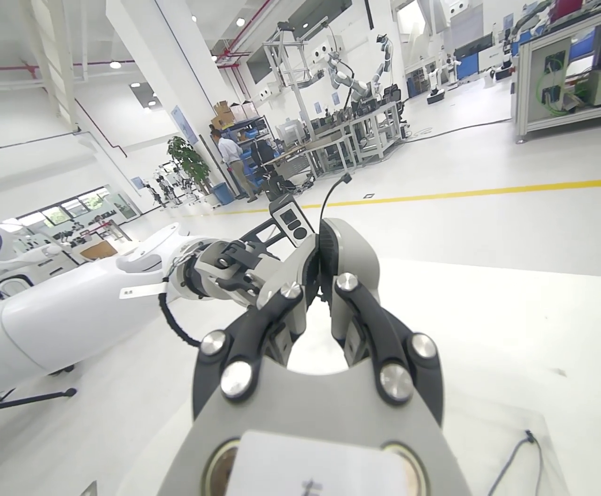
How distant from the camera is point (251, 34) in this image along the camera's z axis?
569.7 cm

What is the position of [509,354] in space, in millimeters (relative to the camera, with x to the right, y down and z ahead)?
(267, 171, 293)

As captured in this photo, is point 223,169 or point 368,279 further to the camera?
point 223,169

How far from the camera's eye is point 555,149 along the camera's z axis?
196.5cm

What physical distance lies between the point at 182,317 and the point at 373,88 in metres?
4.260

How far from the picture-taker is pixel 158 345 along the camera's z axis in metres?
1.716

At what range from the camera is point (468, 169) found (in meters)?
2.278

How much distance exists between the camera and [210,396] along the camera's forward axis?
0.059 metres

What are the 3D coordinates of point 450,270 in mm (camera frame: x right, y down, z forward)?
(285, 83, 449)

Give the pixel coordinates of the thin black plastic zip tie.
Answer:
[346, 179]

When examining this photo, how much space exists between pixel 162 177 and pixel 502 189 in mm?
7224

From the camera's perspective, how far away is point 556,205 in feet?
4.690

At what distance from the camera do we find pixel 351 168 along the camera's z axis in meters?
3.891

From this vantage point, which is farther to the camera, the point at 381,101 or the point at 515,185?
the point at 381,101

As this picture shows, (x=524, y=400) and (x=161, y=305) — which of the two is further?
(x=524, y=400)

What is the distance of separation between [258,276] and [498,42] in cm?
697.8

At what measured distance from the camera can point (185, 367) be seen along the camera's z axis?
1446 millimetres

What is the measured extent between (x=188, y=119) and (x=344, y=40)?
4.177 meters
